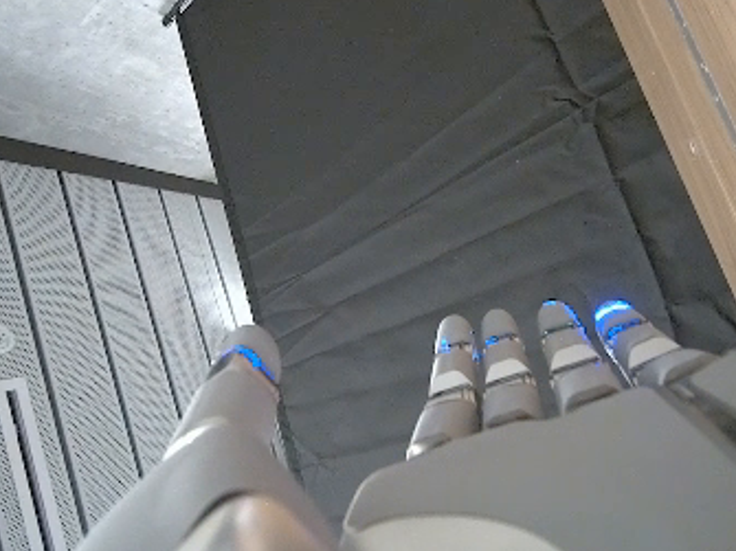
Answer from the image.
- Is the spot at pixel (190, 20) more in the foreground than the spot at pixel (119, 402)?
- Yes
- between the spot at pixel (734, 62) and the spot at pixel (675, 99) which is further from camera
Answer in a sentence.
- Of the spot at pixel (734, 62) and the spot at pixel (675, 99), the one sitting further away is the spot at pixel (675, 99).
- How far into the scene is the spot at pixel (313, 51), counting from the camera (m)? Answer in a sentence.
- The distance from the camera to the spot at pixel (313, 51) comes out to 1.05 meters.
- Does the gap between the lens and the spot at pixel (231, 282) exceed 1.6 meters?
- Yes
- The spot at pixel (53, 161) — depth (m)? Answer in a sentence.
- The camera is separated from the spot at pixel (53, 161) by 1.67 meters.
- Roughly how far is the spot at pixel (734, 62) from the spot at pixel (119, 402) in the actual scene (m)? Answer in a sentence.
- A string stretched from the spot at pixel (734, 62) to the spot at pixel (119, 402) would measure 1.65 meters.
